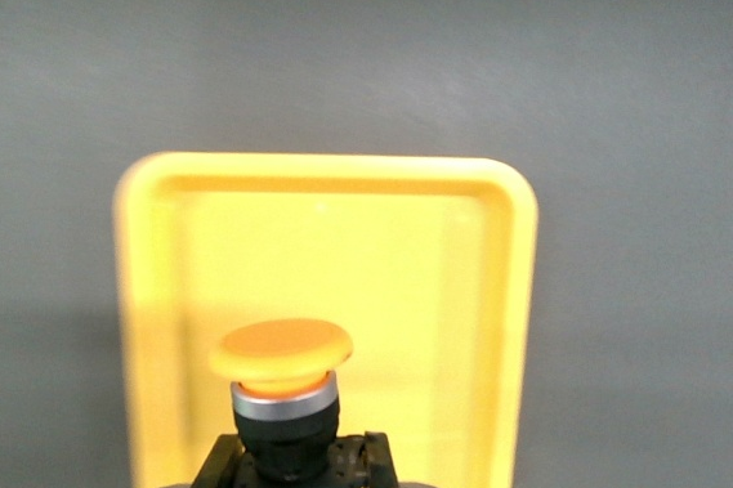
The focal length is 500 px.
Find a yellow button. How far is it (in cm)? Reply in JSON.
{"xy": [278, 358], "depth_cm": 13.1}
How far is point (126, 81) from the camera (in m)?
0.329
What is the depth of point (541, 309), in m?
0.359
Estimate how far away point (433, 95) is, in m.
0.330
